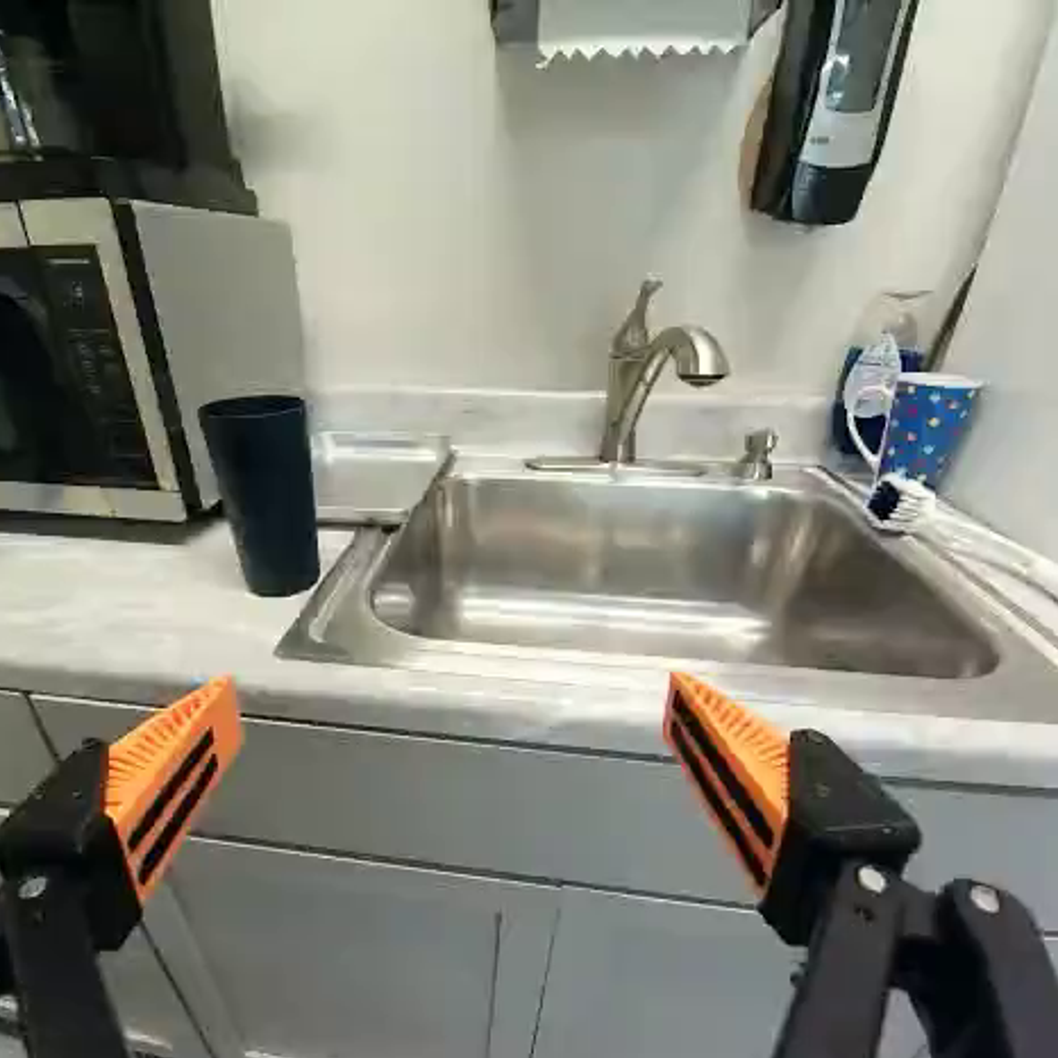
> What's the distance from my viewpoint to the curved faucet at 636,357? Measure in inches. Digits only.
27.8
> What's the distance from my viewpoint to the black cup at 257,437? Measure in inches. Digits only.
16.8
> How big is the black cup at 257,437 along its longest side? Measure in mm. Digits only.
179
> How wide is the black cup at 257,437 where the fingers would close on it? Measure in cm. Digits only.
7.4
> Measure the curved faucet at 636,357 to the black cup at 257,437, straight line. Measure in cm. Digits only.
51.6
